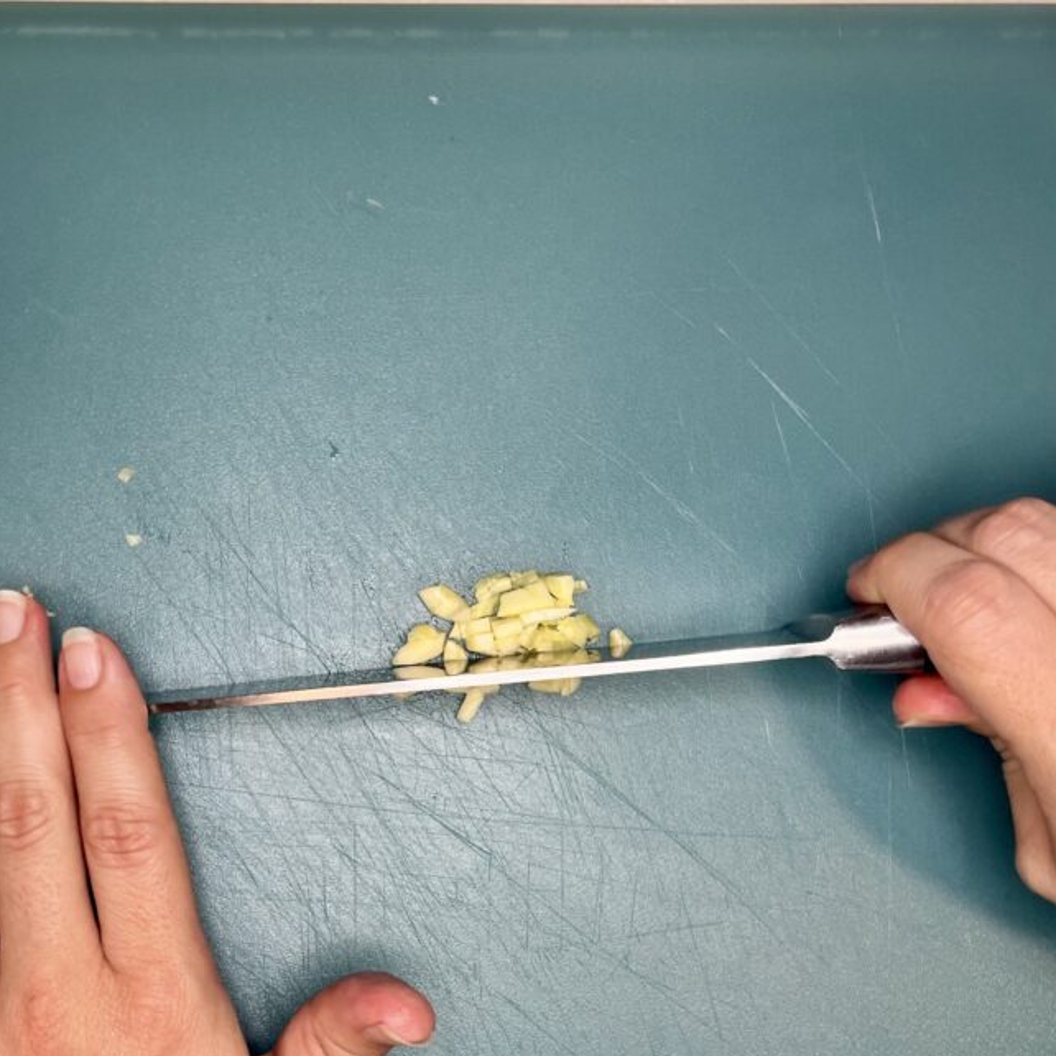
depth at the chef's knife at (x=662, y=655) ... 19.9 in
